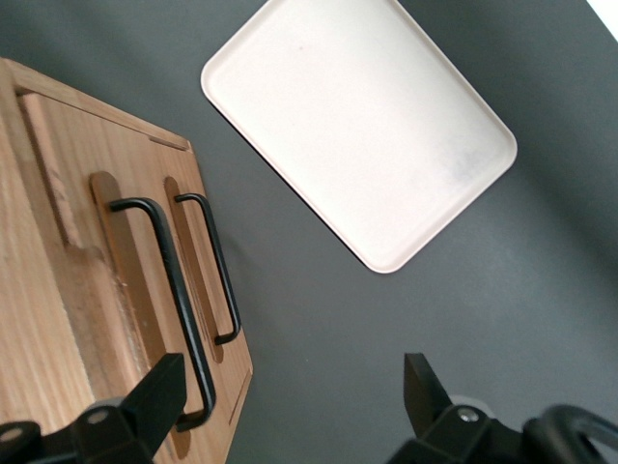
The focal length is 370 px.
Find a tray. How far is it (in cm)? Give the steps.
Pixel: (338, 89)
Endpoints: (285, 180), (432, 43)
Size in pixels = √((432 - 285)² + (180 - 43)²) = 201 px
Real size ≈ 26.9 cm
Distance from the camera = focal length × real size / size in pixels = 370 × 26.9 / 201 = 49.5 cm
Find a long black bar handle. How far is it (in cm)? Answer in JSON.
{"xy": [189, 420], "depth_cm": 25.9}
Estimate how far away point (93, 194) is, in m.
0.24
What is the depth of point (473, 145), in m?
0.51
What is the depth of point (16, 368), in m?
0.20
